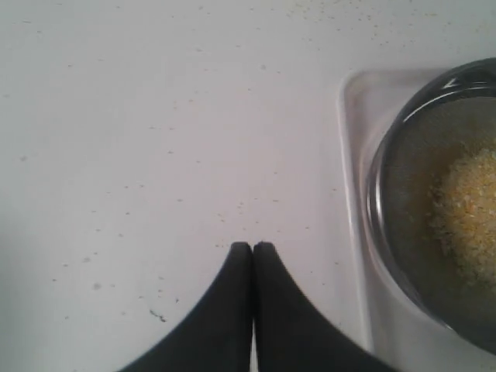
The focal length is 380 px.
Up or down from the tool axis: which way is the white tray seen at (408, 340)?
Shift down.
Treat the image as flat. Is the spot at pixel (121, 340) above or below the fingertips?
The spot at pixel (121, 340) appears below the fingertips in the image.
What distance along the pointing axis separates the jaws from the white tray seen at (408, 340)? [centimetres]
11.7 cm along the approach axis.
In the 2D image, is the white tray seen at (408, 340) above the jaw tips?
No.
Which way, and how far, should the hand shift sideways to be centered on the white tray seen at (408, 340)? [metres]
Close to 0.115 m to the right.
